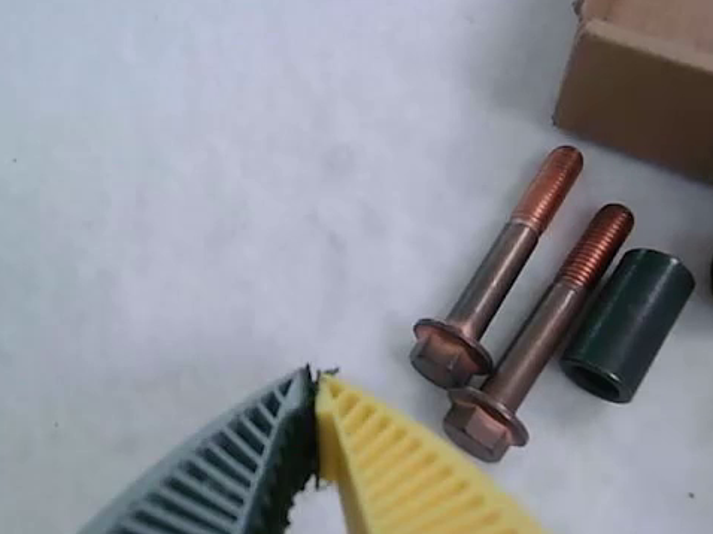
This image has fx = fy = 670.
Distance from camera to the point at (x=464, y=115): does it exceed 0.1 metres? yes
